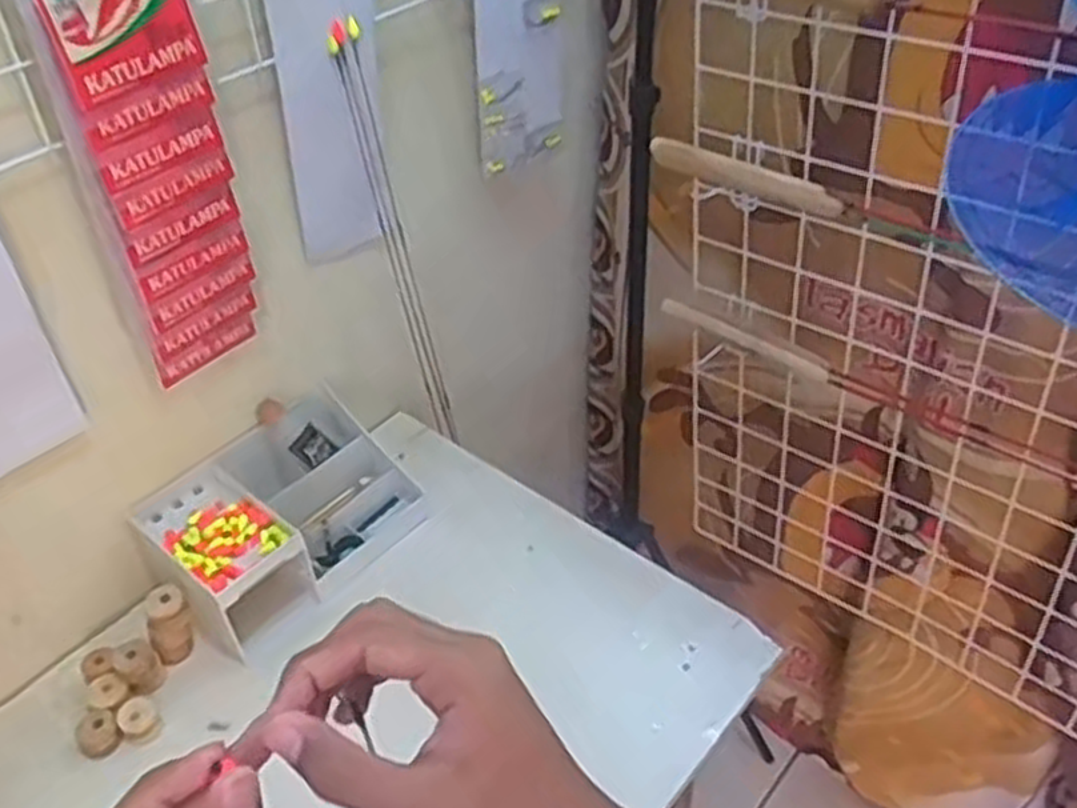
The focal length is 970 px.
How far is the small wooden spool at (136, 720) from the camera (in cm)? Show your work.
Edge pixels: (138, 695), (138, 743)
Real span ≈ 4.0 cm
Apparent span = 743 - 695 = 48 px
Depth = focal length · real span / apparent span = 970 · 4.0 / 48 = 80.8 cm
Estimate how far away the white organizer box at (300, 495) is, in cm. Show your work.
Edge pixels: (164, 578), (370, 434)
Real span ≈ 23.9 cm
Apparent span = √((370 - 164)² + (578 - 434)²) = 251 px
Depth = focal length · real span / apparent span = 970 · 23.9 / 251 = 92.4 cm
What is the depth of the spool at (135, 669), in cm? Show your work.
Edge pixels: (121, 644), (156, 690)
Real span ≈ 4.9 cm
Apparent span = √((156 - 121)² + (690 - 644)²) = 58 px
Depth = focal length · real span / apparent span = 970 · 4.9 / 58 = 81.9 cm
